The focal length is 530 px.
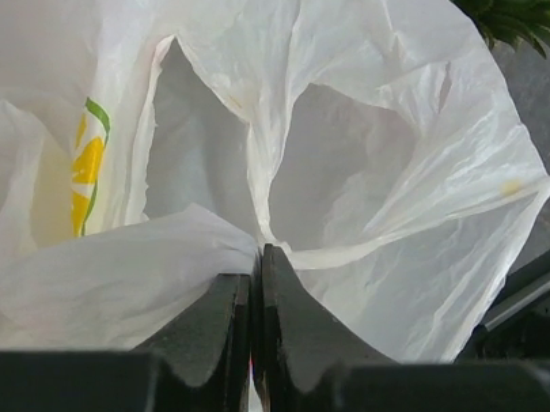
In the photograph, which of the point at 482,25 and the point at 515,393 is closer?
the point at 515,393

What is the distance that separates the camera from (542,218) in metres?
0.727

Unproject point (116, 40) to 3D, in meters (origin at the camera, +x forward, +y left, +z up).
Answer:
(0.199, 0.061, 0.063)

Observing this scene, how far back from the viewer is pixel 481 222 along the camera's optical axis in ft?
0.940

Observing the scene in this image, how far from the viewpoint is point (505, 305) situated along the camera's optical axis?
2.192 ft

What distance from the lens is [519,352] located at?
0.642m

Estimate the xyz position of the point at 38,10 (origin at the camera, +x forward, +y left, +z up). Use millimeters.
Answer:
(210, 96, 79)

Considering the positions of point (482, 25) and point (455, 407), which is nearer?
point (455, 407)

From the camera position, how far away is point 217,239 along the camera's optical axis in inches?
5.11

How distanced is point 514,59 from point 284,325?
0.715 meters

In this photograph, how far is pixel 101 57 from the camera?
19.6 cm

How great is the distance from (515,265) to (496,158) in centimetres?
44.5

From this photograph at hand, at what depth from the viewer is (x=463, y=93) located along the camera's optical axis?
284 mm

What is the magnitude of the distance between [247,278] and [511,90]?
66.9 centimetres

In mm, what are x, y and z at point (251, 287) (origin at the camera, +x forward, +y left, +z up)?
(119, 5, -18)

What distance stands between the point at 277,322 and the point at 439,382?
6.2 cm

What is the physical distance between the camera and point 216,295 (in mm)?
108

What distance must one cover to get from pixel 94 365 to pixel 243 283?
0.085m

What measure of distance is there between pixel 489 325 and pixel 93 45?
0.585m

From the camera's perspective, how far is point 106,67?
196mm
